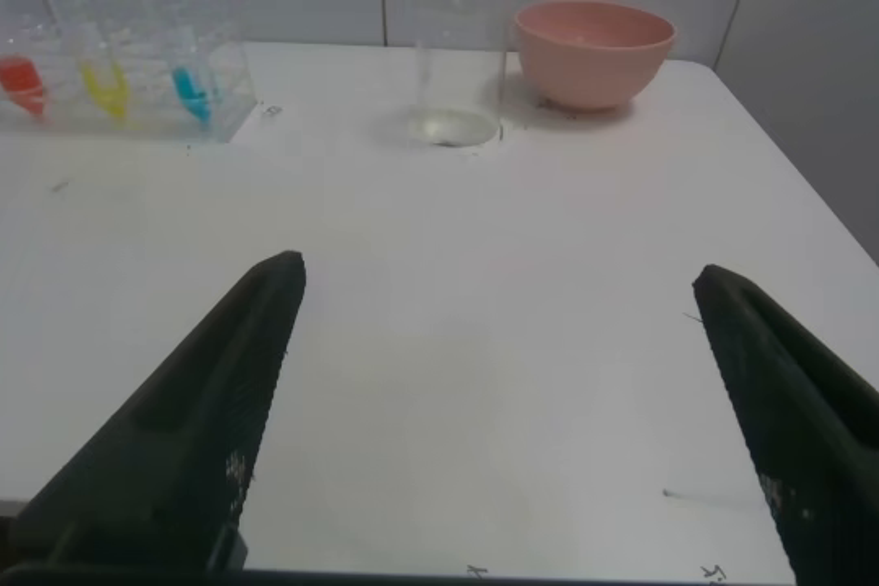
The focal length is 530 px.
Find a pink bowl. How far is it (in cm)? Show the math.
Location: (591, 75)
Edges: (520, 55), (664, 55)
Size in the image = 664 - 520 = 144 px
Physical size ≈ 12.6 cm
Distance = focal length × physical size / size in the image = 530 × 12.6 / 144 = 46.4 cm
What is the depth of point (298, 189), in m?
0.40
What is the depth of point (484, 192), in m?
0.40
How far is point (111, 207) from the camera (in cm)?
37.9
